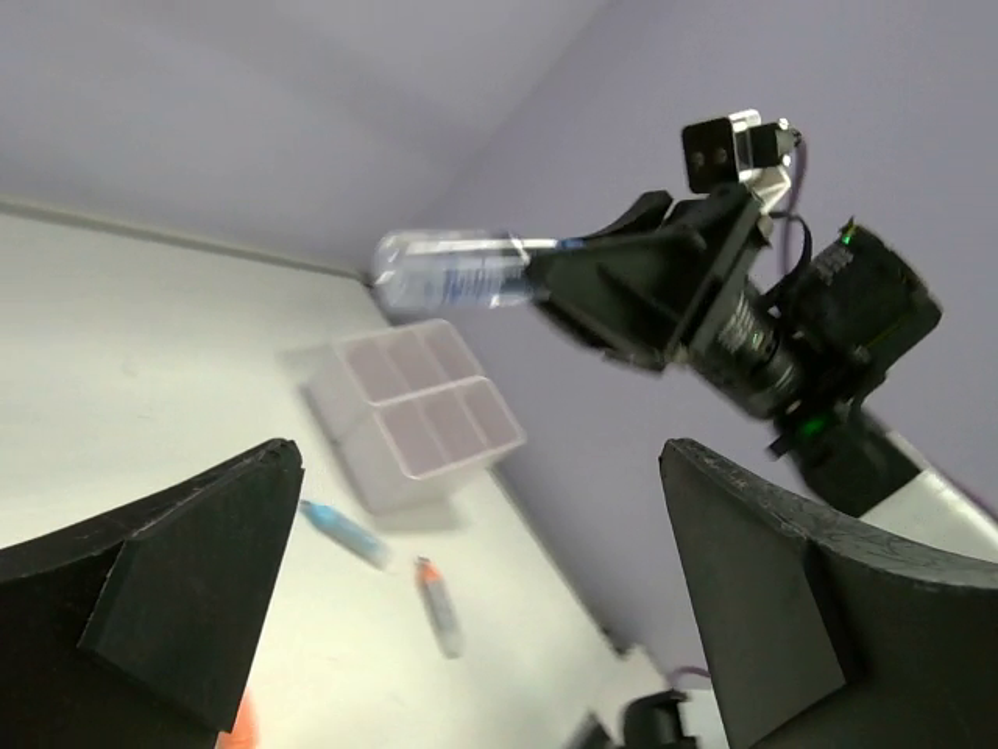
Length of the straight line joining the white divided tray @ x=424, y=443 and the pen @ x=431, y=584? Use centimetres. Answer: 14.7
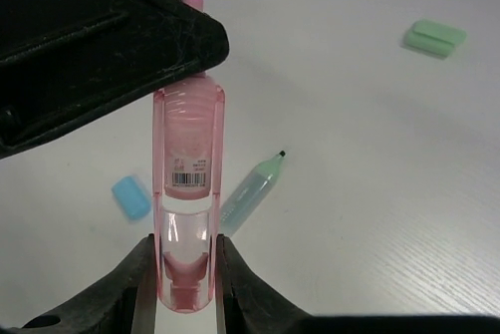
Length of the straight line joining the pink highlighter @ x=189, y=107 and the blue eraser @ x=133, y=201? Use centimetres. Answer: 24.5
